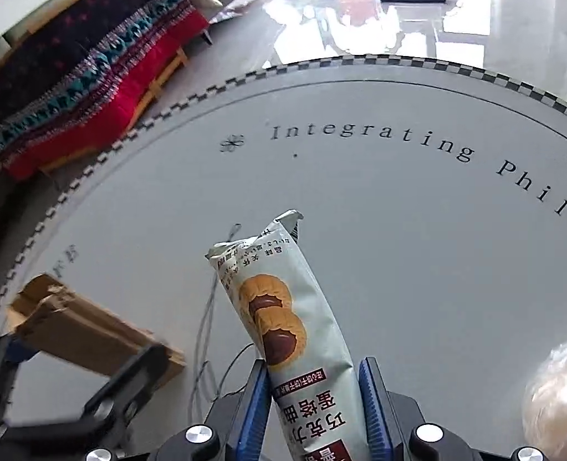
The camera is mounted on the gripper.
Does pixel (395, 361) lie farther from the camera than pixel (175, 35)? Yes or no?
Answer: No
Now determine: pixel (397, 388) or pixel (54, 138), which is farther from the camera?
Answer: Pixel (54, 138)
Can you tell me whether pixel (556, 419) or pixel (95, 342) is closer to the camera?
Answer: Pixel (556, 419)
Say the depth of pixel (145, 359).
Answer: About 5in
Tell me the distance between pixel (397, 388) and pixel (54, 138).
Answer: About 60in
